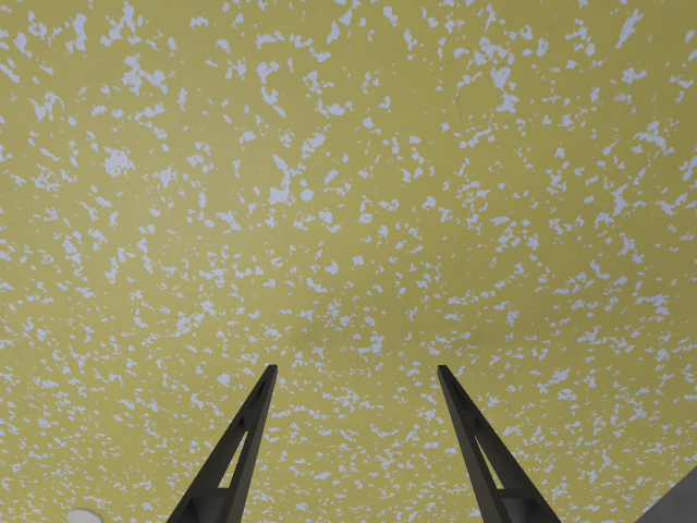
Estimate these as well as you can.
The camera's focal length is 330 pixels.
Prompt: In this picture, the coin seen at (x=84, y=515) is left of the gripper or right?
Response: I'd say left.

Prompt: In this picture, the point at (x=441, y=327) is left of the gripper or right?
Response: I'd say right.

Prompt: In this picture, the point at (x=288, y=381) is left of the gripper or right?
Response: I'd say left.

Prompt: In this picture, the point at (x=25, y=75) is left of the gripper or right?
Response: I'd say left.

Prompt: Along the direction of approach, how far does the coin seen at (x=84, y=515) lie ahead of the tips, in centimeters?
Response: It's 1.7 centimeters.

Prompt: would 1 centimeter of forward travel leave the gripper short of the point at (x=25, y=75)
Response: yep

